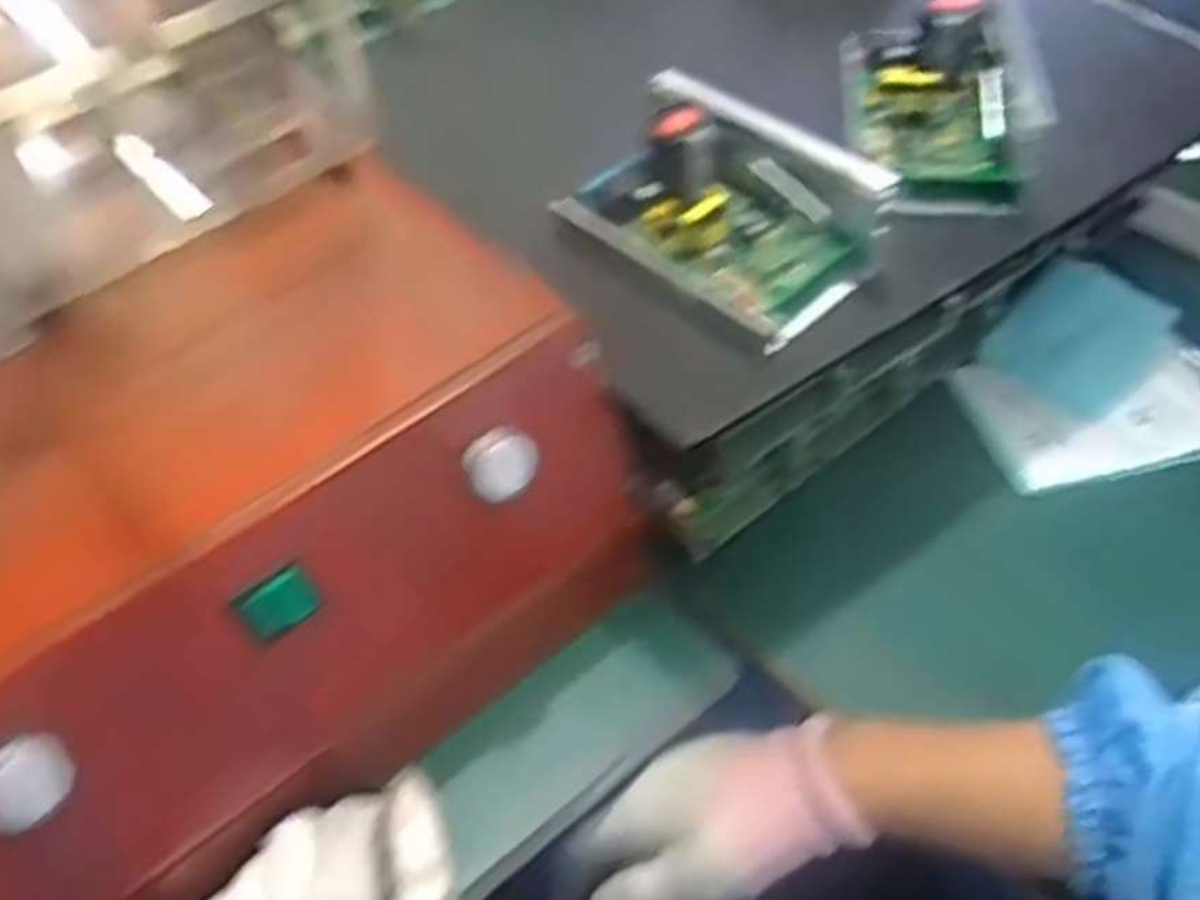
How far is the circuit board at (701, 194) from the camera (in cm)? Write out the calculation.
Edge pixels: (647, 127), (875, 275)
Physical span ≈ 12.3 cm
Span in the image = √((875 - 647)² + (275 - 127)²) = 272 px
Focal length ≈ 1100 px
Distance = focal length × physical span / span in the image = 1100 × 12.3 / 272 = 49.7 cm
